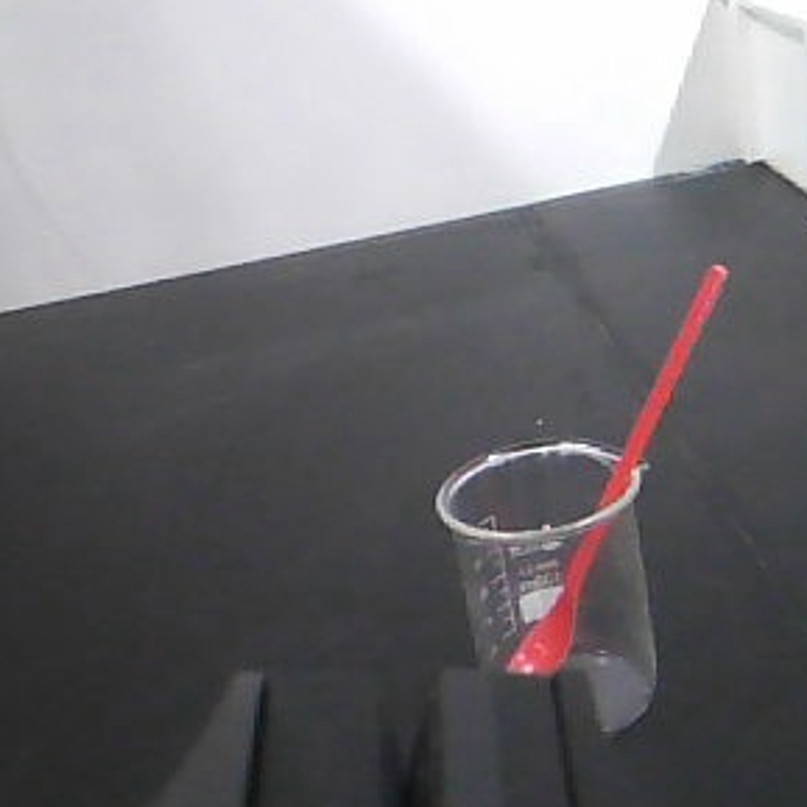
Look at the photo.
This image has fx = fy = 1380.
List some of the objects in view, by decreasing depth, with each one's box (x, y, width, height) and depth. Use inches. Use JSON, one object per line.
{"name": "clear plastic beaker", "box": [436, 441, 220, 291], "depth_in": 16.4}
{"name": "red plastic spoon", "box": [508, 265, 221, 411], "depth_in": 15.2}

